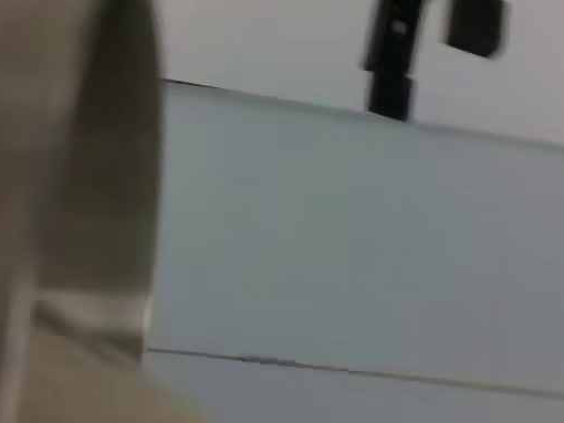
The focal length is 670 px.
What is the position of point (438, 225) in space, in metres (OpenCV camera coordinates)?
(0.161, 0.015, 0.691)

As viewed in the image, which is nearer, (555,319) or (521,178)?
(555,319)

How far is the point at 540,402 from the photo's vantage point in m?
0.545

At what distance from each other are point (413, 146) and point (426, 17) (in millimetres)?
146

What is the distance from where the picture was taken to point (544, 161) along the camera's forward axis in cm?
81.2

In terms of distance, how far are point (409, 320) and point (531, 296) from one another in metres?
0.135

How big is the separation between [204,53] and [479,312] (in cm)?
41.8

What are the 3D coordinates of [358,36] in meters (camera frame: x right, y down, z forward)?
(0.086, -0.196, 0.754)

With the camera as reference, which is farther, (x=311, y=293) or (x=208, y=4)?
(x=208, y=4)

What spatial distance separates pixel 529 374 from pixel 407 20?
409mm

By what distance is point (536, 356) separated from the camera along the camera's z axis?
0.582 metres

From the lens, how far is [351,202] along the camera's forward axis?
695 millimetres

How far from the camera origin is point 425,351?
56.3 centimetres

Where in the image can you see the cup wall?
[34,222]

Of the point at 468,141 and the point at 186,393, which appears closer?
the point at 186,393

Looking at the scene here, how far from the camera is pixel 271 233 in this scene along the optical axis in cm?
64.0

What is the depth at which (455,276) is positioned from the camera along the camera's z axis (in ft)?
2.096

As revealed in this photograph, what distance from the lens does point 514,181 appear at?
0.773 m
